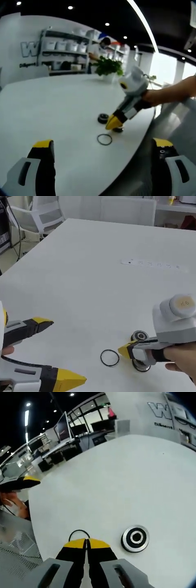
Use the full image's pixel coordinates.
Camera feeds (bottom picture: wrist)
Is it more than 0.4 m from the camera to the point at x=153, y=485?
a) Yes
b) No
b)
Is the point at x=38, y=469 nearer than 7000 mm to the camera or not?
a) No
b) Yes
b)
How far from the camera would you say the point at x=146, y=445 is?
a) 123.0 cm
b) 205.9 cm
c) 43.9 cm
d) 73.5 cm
c)
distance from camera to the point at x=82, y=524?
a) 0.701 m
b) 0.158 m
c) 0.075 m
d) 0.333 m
b)
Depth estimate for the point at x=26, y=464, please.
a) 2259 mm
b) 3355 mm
b)
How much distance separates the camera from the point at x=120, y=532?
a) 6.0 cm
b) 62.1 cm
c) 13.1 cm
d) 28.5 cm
c)
